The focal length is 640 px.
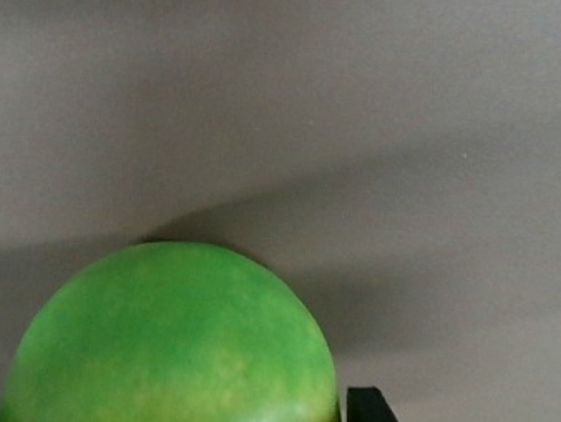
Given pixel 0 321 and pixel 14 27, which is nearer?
pixel 14 27

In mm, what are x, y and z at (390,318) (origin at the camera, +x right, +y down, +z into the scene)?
(31, 30, 191)

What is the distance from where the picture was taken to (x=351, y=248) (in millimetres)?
178

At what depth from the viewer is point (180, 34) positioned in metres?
0.146

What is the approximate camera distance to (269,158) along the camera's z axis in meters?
0.163

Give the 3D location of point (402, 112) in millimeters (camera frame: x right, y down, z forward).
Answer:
(29, -24, 160)

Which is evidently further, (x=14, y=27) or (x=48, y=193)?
(x=48, y=193)

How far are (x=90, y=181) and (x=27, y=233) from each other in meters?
0.025

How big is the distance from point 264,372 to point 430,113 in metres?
0.074

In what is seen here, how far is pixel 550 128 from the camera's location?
0.541 feet

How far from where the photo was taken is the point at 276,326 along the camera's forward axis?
0.472ft

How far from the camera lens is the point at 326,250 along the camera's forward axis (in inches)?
7.00

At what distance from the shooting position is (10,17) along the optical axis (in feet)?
0.461

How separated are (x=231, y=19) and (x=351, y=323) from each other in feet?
0.309

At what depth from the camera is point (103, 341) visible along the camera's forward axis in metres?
0.131

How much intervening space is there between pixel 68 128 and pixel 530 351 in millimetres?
146

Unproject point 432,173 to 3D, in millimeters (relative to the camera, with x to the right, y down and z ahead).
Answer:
(38, -10, 169)

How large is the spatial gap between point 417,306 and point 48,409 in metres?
0.106

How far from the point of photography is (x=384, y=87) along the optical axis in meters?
0.156

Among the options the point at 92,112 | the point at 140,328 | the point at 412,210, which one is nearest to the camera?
the point at 140,328

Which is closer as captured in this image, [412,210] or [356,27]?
[356,27]

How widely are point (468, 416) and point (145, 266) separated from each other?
120 millimetres

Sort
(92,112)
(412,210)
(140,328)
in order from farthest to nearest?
(412,210)
(92,112)
(140,328)
